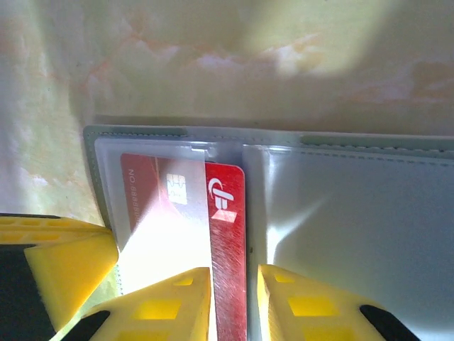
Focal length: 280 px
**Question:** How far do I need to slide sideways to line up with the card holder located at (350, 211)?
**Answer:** 3.1 centimeters right.

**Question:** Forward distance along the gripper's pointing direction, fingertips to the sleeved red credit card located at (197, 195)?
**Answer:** 1.5 centimeters.

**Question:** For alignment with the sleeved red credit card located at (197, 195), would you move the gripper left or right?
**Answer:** Left.

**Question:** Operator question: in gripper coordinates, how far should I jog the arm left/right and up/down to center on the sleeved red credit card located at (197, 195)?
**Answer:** 1.3 centimeters left; 2.4 centimeters up.

